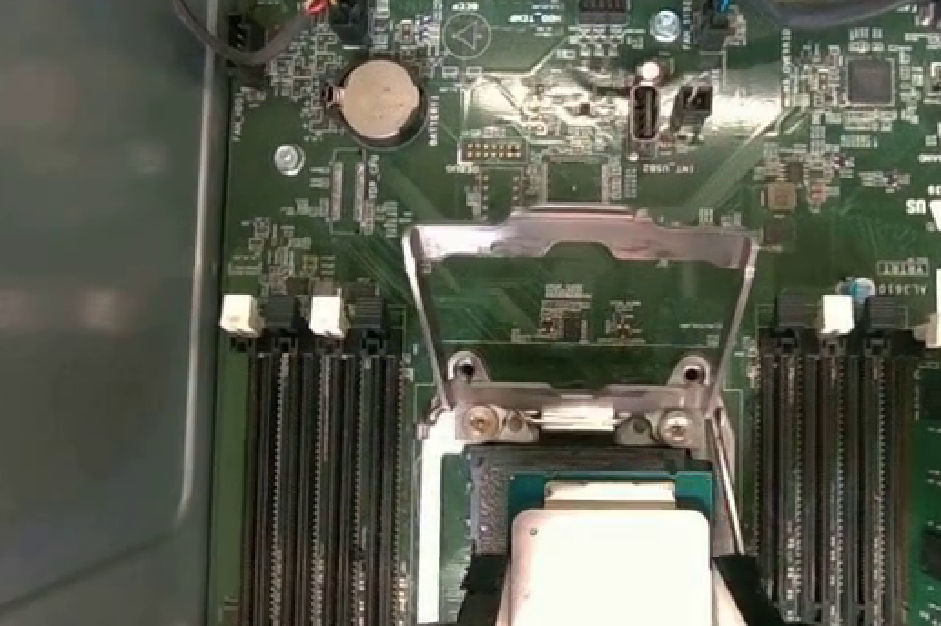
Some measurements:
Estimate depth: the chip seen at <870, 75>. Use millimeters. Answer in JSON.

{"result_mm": 181}

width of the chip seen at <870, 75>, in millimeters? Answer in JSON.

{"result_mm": 12}

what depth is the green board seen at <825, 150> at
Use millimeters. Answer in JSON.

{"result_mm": 180}

